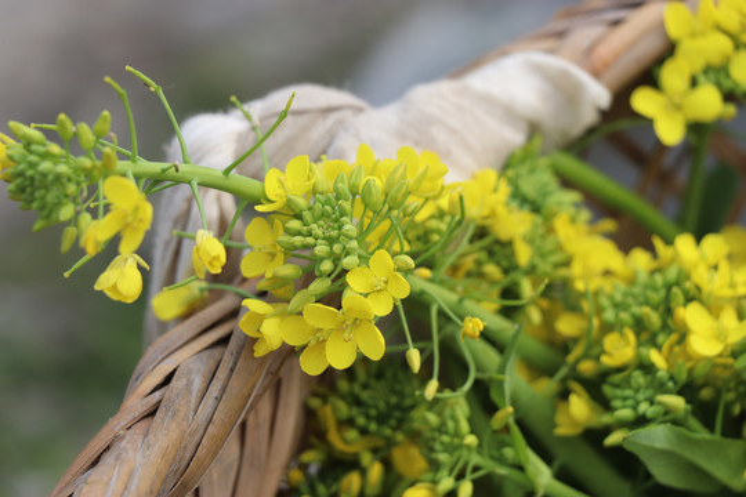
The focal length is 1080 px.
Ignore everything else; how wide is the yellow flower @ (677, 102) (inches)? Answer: 0.7 inches
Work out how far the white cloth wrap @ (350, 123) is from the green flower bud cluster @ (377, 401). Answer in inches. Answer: 2.1 inches
